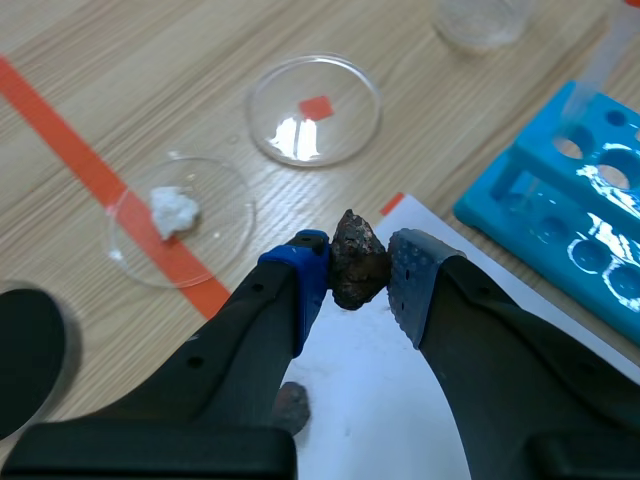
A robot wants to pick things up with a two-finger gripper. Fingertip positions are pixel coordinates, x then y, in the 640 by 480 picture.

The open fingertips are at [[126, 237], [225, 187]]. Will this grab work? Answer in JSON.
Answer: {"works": true}

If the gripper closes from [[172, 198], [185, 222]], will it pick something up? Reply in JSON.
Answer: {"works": false, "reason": "too_narrow"}

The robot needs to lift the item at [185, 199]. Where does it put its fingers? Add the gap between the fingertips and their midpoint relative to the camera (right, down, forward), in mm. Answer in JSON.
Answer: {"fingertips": [[141, 239], [205, 189]], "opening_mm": 49, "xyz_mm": [-92, -21, 243]}

